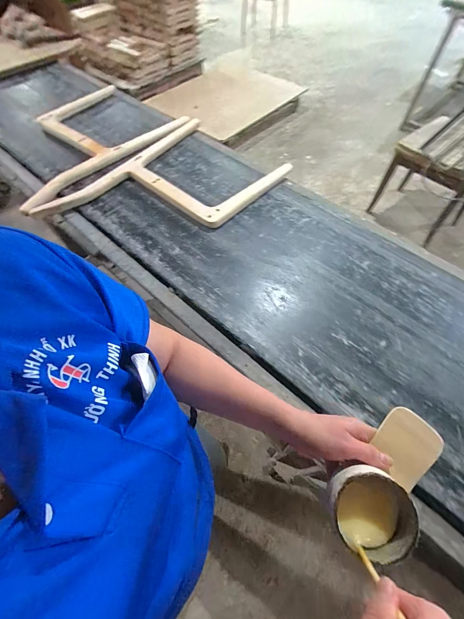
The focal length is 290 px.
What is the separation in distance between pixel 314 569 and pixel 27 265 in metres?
1.35

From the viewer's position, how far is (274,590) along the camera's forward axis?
3.359ft

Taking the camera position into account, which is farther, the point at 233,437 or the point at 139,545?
the point at 233,437

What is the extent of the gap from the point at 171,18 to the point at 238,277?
7.549 feet

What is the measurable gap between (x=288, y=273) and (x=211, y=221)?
11.95 inches

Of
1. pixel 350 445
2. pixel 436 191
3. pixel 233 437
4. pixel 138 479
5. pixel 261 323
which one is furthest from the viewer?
pixel 436 191

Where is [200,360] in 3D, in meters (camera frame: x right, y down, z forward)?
(-0.045, 0.072, 0.406)

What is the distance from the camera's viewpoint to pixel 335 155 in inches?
97.08

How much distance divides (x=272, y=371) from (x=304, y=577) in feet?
2.88

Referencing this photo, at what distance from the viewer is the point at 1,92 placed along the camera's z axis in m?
1.28

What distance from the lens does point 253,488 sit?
46.93 inches

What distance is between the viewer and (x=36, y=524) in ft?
0.54

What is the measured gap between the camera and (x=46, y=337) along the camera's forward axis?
20.1 cm

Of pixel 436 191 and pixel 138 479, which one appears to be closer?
pixel 138 479

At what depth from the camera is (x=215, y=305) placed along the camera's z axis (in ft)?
2.60

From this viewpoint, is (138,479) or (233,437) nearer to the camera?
(138,479)

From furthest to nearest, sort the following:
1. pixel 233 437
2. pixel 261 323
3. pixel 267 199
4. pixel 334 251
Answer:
1. pixel 233 437
2. pixel 267 199
3. pixel 334 251
4. pixel 261 323

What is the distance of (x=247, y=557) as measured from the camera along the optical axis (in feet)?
3.54

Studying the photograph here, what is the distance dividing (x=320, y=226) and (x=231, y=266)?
347 millimetres

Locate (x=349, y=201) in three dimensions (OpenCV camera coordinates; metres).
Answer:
(0.855, -0.788, 2.117)

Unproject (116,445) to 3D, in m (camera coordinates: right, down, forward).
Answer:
(-0.085, 0.100, 0.213)

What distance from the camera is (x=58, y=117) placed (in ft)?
3.70

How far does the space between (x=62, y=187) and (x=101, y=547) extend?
1127 millimetres
